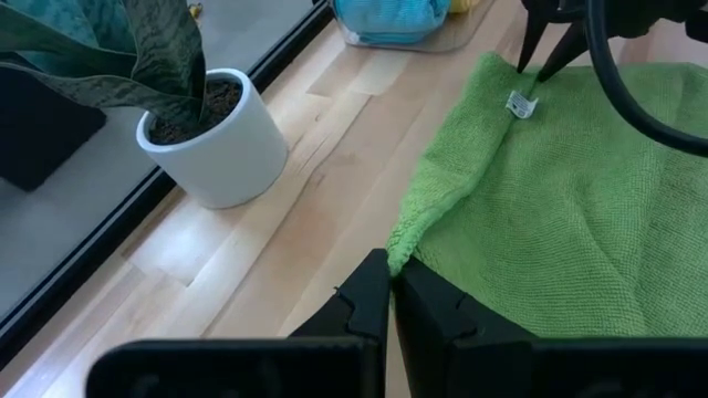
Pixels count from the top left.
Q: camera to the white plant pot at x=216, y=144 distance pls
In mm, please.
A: 258mm
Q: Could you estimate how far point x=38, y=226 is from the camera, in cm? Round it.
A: 183cm
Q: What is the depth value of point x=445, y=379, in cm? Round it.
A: 6cm
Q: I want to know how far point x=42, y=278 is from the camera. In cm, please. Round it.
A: 29cm
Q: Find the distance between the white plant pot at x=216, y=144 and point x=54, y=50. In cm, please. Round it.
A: 10cm
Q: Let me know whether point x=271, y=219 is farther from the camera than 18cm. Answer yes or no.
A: yes
